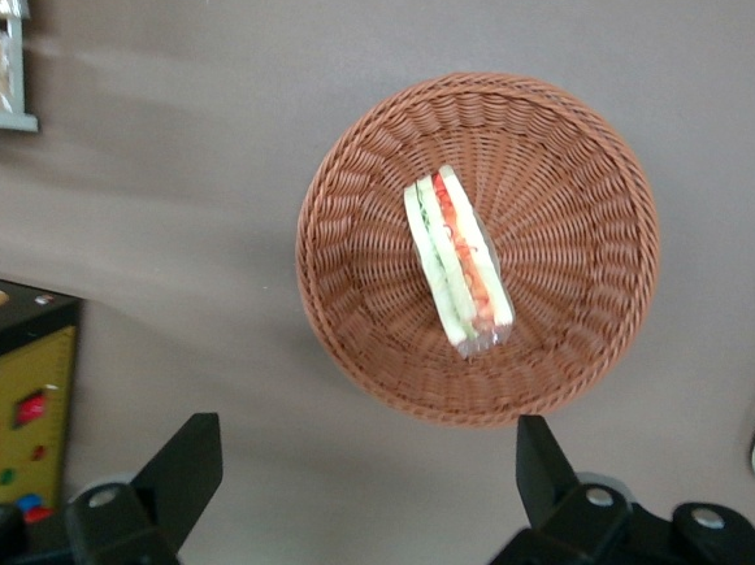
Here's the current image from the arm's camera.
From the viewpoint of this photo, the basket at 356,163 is 41.2 cm away.
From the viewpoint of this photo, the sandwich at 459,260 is 36.9 cm away.
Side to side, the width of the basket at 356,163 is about 29.0 cm.
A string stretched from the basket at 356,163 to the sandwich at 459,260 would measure 12.0 cm.
